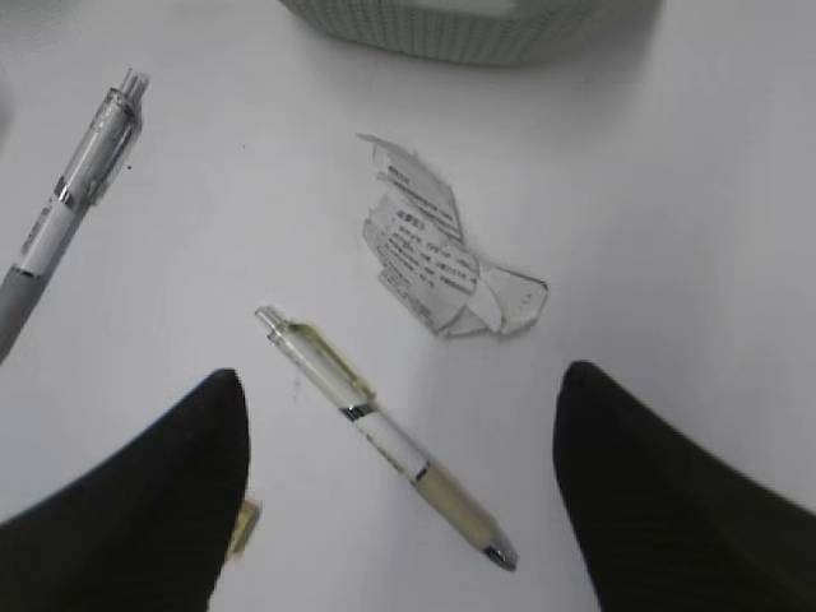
Would you mind estimating how wide the cream pen near (384, 435) is? Reply in plain English.
=> The width across the cream pen near (384, 435) works out to 0.013 m.
If I'm looking through this camera, how far away is the paper near (434, 255)? Reply in plain English.
=> The distance from the camera to the paper near (434, 255) is 0.228 m.
Give me the direct distance from the paper near (434, 255) to the cream pen near (384, 435). Reply in plain English.
=> The distance of the paper near (434, 255) from the cream pen near (384, 435) is about 0.078 m.
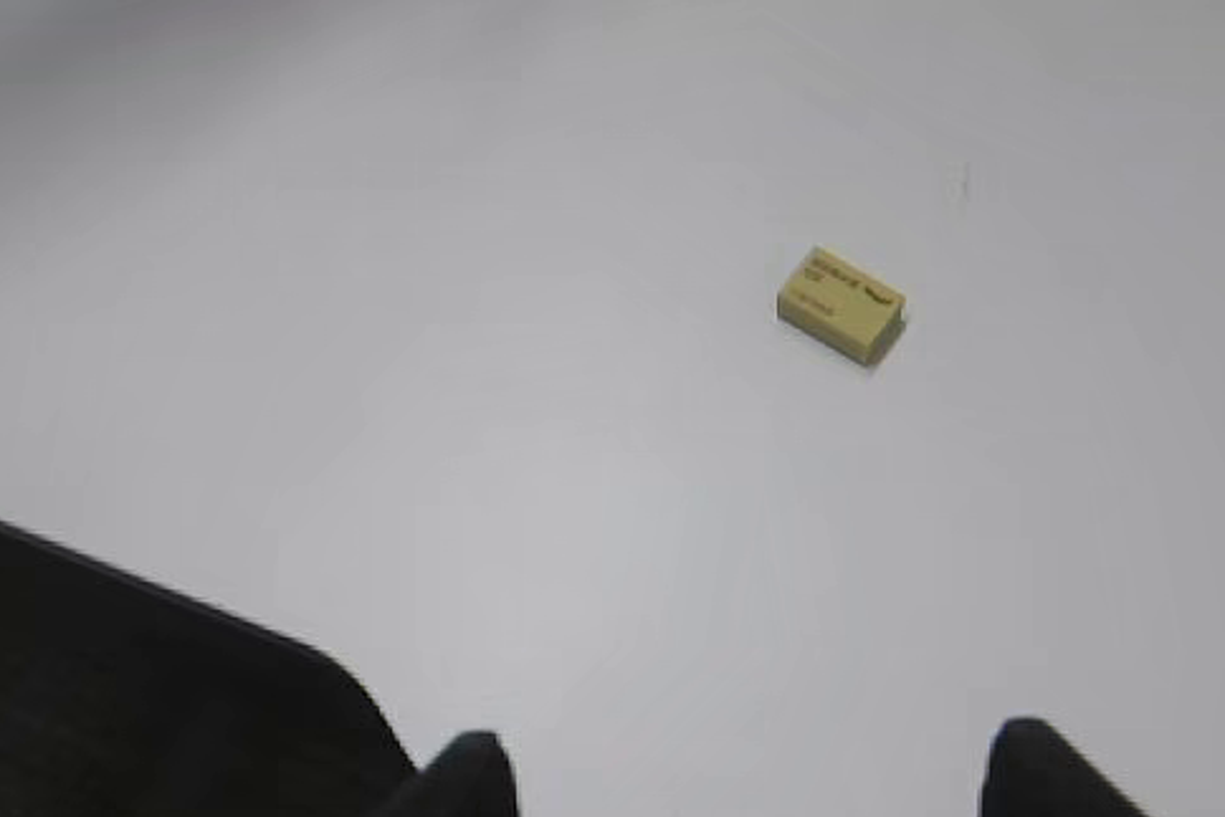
Would you mind estimating how wide the eraser near (844, 299) is? Reply in plain English.
=> The width across the eraser near (844, 299) works out to 0.024 m.
If I'm looking through this camera, how far away is the eraser near (844, 299)? Reply in plain English.
=> The distance from the camera to the eraser near (844, 299) is 0.360 m.
Give me the direct distance from the white desk near (1170, 507) to the eraser near (844, 299). Reply in plain English.
=> The distance of the white desk near (1170, 507) from the eraser near (844, 299) is about 0.110 m.
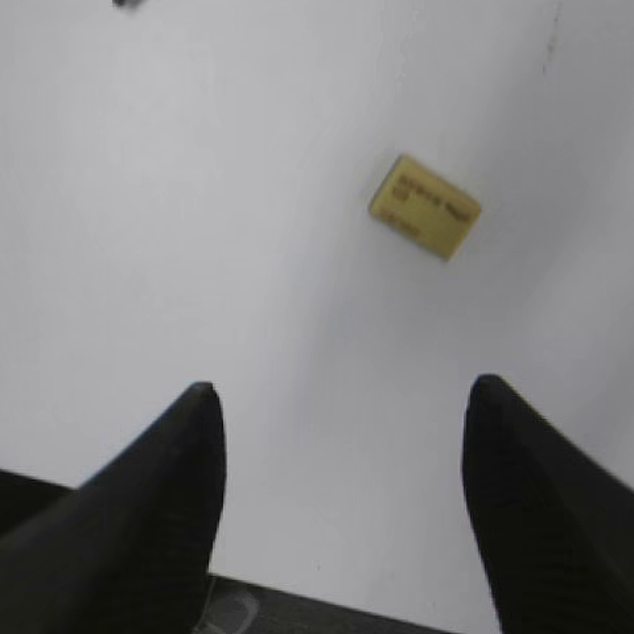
If I'm looking through this camera, how far away is the eraser near (424, 206)? Reply in plain English.
=> The distance from the camera to the eraser near (424, 206) is 0.211 m.
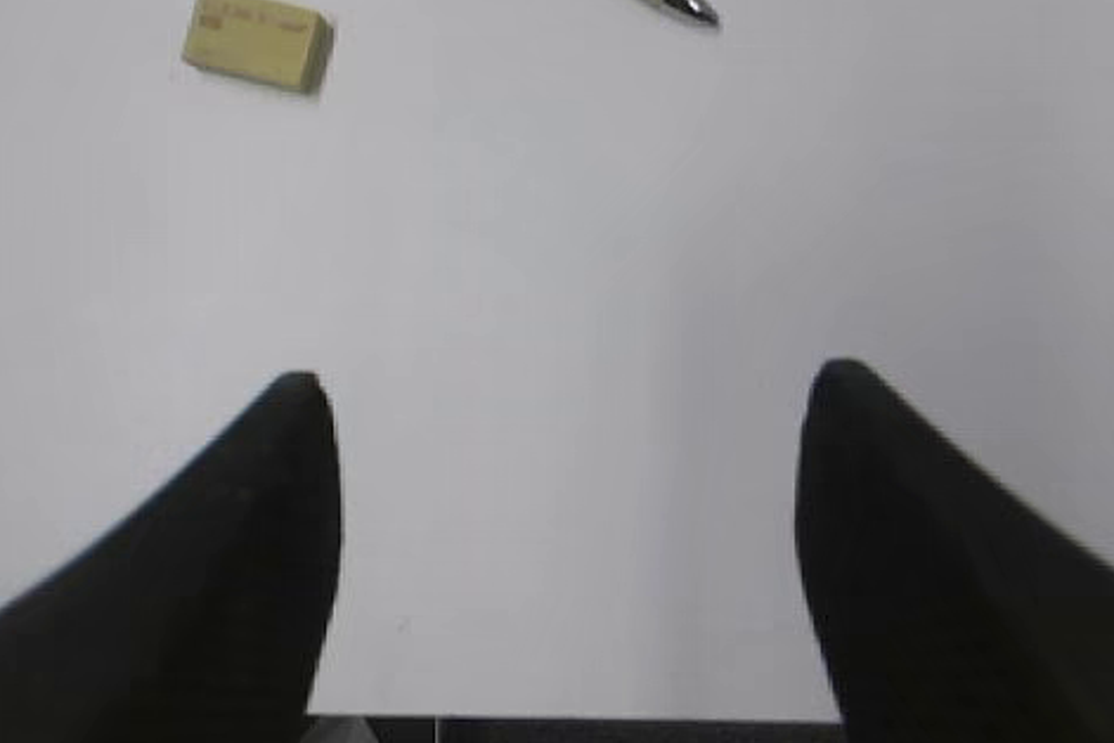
If I'm looking through this camera, how far away is the eraser near (254, 34)? Reply in plain English.
=> The distance from the camera to the eraser near (254, 34) is 0.305 m.
